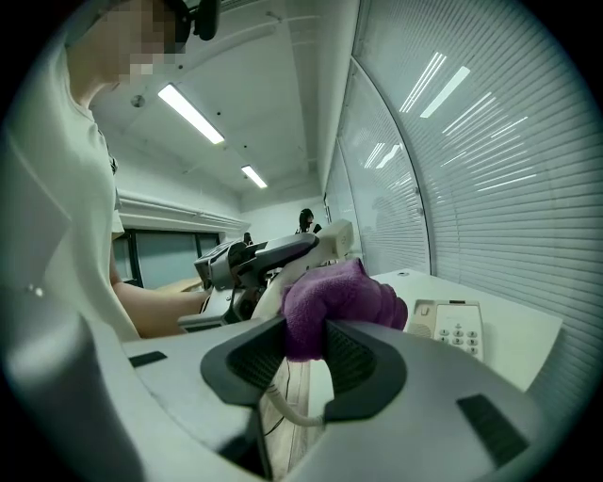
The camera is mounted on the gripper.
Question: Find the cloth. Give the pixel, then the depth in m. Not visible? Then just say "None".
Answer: (334, 304), 0.1 m

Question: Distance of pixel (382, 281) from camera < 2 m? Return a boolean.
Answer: true

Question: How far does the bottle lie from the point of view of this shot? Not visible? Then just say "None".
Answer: None

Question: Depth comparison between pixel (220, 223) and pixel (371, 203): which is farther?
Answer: pixel (220, 223)

